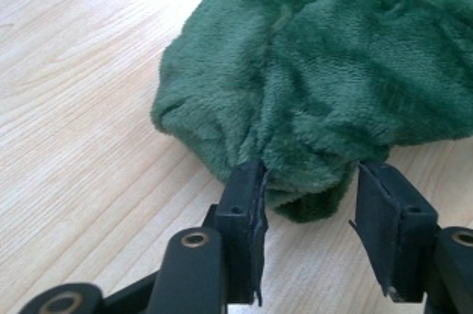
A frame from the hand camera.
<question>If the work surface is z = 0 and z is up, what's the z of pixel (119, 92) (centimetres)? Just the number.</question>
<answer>0.0</answer>
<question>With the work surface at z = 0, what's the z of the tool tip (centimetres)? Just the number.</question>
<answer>4.1</answer>
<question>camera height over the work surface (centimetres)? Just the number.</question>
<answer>14.9</answer>
